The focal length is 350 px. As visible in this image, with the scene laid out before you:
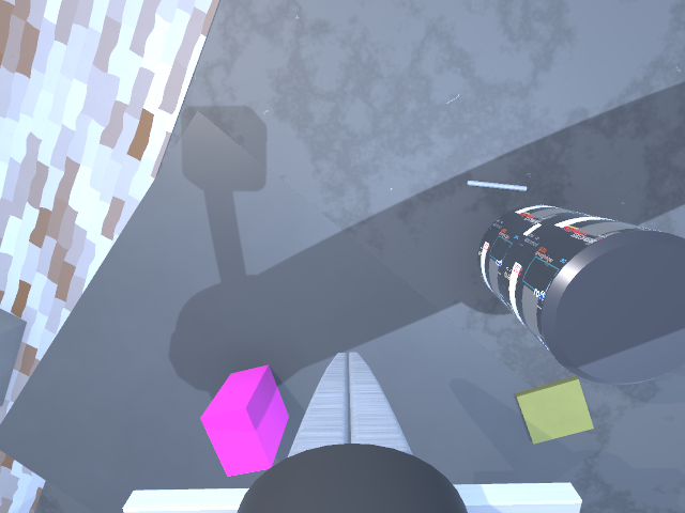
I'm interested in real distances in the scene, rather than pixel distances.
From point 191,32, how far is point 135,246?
0.80 metres

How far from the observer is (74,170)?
96.0 cm

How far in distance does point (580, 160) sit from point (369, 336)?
0.20 m

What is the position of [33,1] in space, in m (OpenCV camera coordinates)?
(-0.765, -0.632, 0.859)

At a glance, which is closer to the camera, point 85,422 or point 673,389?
point 673,389

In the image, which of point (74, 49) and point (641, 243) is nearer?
point (641, 243)

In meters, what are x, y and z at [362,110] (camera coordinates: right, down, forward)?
(0.014, -0.102, 0.242)

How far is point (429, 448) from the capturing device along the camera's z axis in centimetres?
30.7

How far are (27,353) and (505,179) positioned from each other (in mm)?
1492

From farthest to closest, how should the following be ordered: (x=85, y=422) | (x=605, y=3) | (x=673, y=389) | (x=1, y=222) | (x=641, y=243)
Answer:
1. (x=1, y=222)
2. (x=85, y=422)
3. (x=673, y=389)
4. (x=605, y=3)
5. (x=641, y=243)

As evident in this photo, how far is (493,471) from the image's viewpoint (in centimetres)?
30.7

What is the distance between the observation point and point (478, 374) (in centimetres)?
28.4

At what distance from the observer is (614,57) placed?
0.724 feet

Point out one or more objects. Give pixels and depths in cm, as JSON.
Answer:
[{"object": "tile", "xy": [554, 409], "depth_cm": 28.1}, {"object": "block", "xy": [246, 421], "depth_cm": 24.9}, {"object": "can", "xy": [591, 290], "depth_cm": 14.9}]

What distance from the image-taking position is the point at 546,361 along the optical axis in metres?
0.28

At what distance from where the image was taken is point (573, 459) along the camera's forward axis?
296mm

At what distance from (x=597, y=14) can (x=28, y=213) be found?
1.33m

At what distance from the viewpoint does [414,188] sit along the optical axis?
0.826 ft
